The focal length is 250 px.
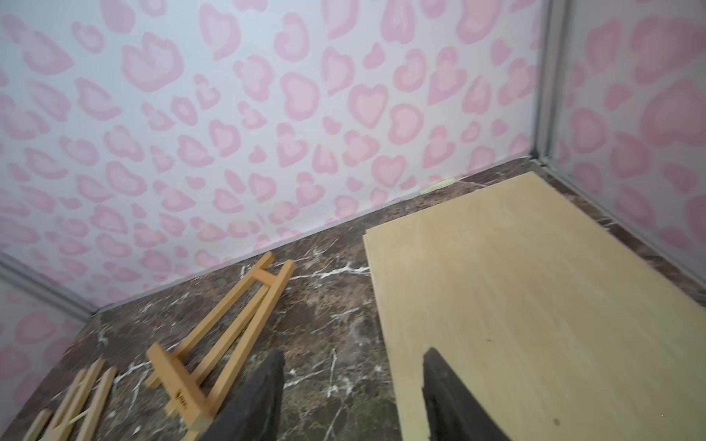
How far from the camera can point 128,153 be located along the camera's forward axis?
463 millimetres

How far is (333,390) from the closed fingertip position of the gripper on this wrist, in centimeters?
26.4

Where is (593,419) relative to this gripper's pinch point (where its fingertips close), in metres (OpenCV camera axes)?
(0.209, 0.109, 0.117)

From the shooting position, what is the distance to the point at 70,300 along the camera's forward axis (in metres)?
0.658

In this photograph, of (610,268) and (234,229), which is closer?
(610,268)

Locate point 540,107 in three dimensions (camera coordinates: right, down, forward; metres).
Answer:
(0.341, -0.191, 0.442)

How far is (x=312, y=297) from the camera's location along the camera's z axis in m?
0.428

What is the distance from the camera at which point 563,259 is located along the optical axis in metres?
0.308

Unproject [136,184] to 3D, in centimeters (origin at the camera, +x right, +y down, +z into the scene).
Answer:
(-43.4, -7.0, 50.1)

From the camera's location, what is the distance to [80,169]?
18.70 inches

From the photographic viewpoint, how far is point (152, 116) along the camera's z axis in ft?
1.416

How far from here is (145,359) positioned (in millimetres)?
473

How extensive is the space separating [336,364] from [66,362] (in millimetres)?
674

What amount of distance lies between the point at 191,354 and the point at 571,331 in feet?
1.819

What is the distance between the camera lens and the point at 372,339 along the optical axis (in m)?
0.339

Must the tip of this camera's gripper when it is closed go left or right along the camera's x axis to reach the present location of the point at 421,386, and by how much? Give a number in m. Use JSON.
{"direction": "right", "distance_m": 0.078}

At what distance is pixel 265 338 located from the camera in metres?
0.405

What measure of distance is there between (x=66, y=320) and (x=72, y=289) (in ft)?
0.271

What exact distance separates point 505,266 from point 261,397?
344mm

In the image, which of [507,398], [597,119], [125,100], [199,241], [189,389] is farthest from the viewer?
[199,241]

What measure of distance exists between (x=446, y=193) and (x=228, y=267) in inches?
20.06

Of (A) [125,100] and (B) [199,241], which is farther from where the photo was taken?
(B) [199,241]

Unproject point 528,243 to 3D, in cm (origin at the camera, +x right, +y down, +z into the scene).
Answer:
(24.4, 2.8, 33.8)

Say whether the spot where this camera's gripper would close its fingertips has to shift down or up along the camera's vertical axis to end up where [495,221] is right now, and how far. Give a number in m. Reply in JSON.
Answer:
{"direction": "up", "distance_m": 0.051}

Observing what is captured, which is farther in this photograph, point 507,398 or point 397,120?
point 397,120

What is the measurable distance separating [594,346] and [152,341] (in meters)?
0.702

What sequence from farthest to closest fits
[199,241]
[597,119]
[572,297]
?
[199,241], [597,119], [572,297]
